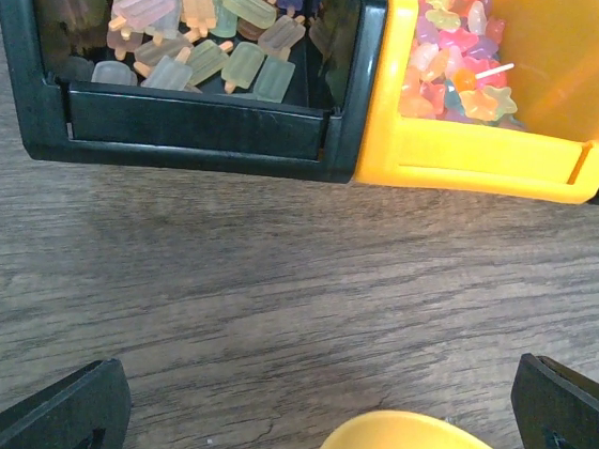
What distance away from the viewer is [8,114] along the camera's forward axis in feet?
0.605

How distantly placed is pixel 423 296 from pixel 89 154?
14.8cm

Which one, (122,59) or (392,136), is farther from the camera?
(122,59)

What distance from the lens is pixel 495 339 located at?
0.188 metres

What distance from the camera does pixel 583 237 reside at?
22.2 cm

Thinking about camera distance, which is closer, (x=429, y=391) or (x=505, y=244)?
(x=429, y=391)

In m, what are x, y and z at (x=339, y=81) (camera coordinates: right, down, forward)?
(0.016, -0.056, 0.165)

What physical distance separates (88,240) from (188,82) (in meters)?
0.087

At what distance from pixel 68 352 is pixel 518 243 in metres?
0.209

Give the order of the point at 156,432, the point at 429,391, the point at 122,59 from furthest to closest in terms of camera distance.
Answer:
1. the point at 122,59
2. the point at 429,391
3. the point at 156,432

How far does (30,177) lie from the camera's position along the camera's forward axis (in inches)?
6.90

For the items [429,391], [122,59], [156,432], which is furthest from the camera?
[122,59]

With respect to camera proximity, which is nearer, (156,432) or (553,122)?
(156,432)

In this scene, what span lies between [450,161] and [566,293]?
0.099 meters

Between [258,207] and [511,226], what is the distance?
0.133m

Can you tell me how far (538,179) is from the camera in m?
0.186

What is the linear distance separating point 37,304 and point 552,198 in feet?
0.730

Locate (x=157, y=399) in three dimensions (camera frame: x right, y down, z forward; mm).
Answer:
(-51, 63, 152)

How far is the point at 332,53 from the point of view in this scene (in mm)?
181

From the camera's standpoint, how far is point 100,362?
0.089 m

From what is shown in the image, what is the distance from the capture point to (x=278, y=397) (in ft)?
0.524

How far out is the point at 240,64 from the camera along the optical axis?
21.4cm

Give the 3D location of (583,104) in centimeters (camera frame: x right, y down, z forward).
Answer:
(13.5, -5.7, 19.2)
